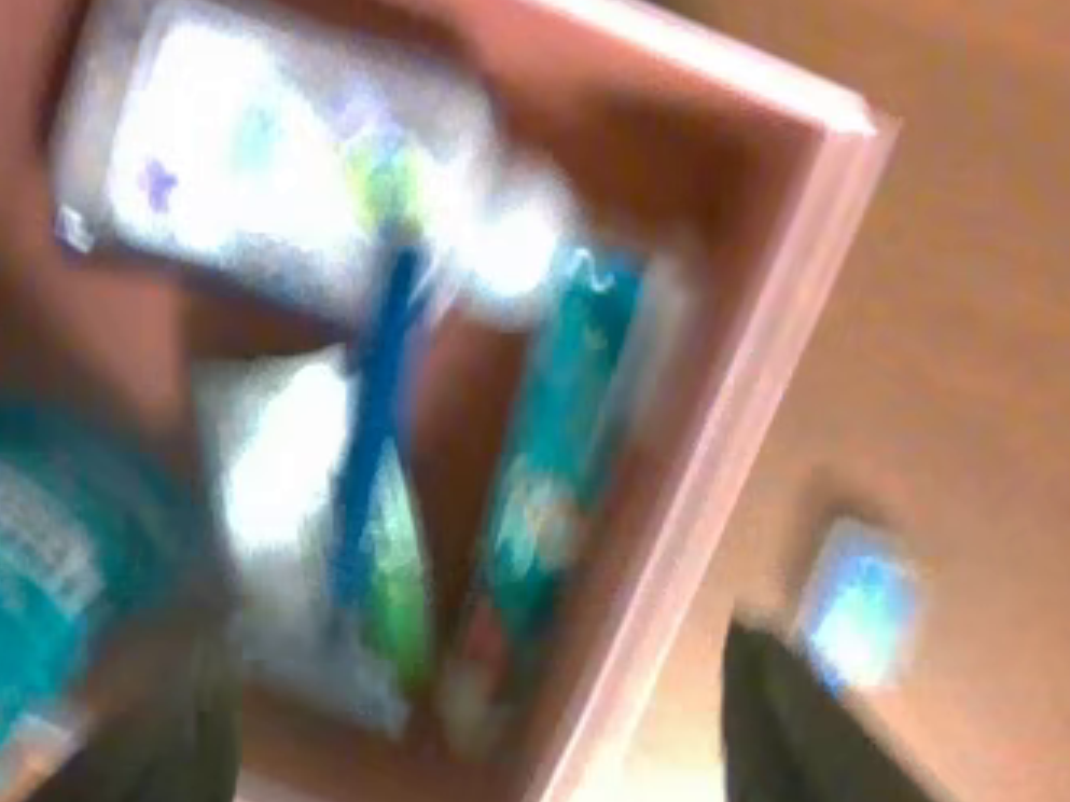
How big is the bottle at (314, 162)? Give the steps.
Real span ≈ 13.0 cm
Endpoints: (64, 87), (566, 238)
Span in pixels = √((566 − 64)² + (238 − 87)²) = 524 px
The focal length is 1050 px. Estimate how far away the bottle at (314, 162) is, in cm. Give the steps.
Depth = focal length × real span ÷ span in pixels = 1050 × 13.0 ÷ 524 = 26.0 cm
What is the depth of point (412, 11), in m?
0.270
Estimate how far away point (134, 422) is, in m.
0.304
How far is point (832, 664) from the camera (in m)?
0.304
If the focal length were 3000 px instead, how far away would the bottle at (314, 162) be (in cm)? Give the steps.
Depth = focal length × real span ÷ span in pixels = 3000 × 13.0 ÷ 524 = 74.4 cm
